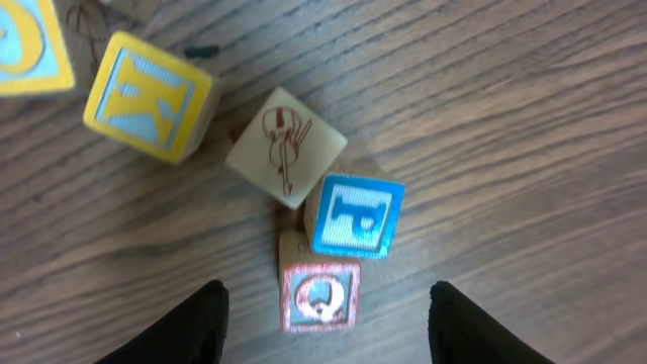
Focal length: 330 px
With 1 cm more along my pointing direction, would I still be short of the pale block @ x=319, y=278? Answer: yep
State the distance between the gripper fingertips and the small wooden block @ x=154, y=100. I need it in cm. Answer: 7.7
distance left right from fingers to the pale block @ x=319, y=278, in cm? Count right as positive. Answer: -0.1
